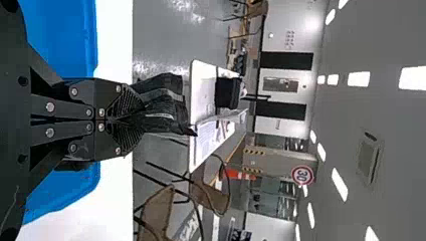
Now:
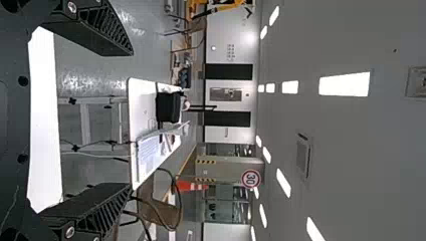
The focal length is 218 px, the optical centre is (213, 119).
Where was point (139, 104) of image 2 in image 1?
[200, 88]
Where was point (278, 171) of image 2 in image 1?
[334, 170]
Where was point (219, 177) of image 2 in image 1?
[267, 169]
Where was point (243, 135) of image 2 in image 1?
[296, 128]
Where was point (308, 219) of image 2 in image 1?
[369, 229]
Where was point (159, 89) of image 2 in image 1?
[219, 74]
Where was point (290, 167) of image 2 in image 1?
[350, 168]
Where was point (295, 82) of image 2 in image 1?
[366, 74]
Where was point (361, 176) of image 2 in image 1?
out of view
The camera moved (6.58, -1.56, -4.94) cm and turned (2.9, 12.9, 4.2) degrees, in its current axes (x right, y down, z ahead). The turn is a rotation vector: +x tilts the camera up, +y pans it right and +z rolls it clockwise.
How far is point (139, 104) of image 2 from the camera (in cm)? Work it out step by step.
Same point in image 1: (200, 88)
Lens distortion: small
Corrected for the turn = (200, 88) rotated by (-2.9, -12.9, -4.2) degrees = (148, 101)
Disparity in x = 148 − 139 = 9 px, too small to triangulate
Depth by eye ≈ 121.0 cm
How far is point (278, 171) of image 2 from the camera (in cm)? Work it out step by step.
Same point in image 1: (334, 170)
Lens distortion: small
Corrected for the turn = (334, 170) rotated by (-2.9, -12.9, -4.2) degrees = (280, 170)
Disparity in x = 280 − 278 = 2 px, too small to triangulate
Depth by eye ≈ 580.5 cm
